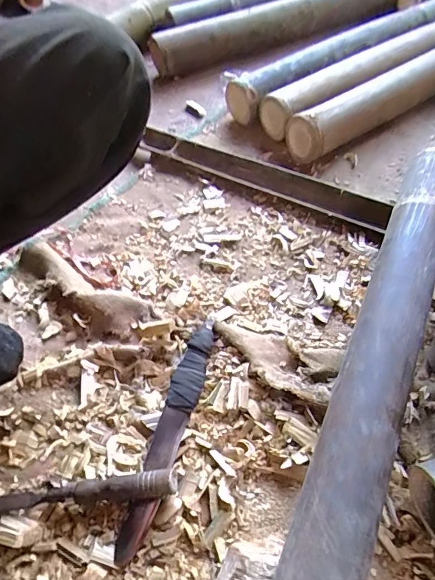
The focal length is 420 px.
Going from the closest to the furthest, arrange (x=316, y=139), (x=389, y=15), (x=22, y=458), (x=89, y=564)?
(x=89, y=564) → (x=22, y=458) → (x=316, y=139) → (x=389, y=15)

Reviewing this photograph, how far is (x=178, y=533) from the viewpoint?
0.396 meters

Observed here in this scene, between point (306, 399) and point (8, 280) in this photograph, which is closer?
point (306, 399)

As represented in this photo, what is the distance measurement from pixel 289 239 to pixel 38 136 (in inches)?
14.11

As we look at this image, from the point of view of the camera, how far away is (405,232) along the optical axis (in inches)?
17.75

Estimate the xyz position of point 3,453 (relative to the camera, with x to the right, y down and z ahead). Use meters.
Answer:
(-0.231, 0.178, 0.454)

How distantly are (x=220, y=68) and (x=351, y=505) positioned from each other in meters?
0.840

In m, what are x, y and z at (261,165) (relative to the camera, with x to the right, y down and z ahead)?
(0.069, -0.187, 0.678)

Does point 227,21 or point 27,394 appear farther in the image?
point 227,21

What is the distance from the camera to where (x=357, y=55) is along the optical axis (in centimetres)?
76.5

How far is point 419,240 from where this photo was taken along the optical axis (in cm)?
44.4

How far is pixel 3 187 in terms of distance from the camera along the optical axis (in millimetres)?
362

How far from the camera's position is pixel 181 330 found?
20.62 inches

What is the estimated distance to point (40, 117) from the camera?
0.353 meters

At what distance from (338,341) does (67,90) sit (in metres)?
0.378

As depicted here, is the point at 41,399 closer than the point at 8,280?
Yes

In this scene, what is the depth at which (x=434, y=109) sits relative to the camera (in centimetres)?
78.3

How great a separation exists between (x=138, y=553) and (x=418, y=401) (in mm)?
339

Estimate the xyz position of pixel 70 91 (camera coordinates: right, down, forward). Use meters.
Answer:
(-0.112, -0.150, 0.355)

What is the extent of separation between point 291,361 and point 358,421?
0.165 m

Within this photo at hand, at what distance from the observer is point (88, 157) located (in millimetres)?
376

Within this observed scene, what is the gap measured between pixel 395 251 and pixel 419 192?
93mm

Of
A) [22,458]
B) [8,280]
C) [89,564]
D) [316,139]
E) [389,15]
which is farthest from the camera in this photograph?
[389,15]
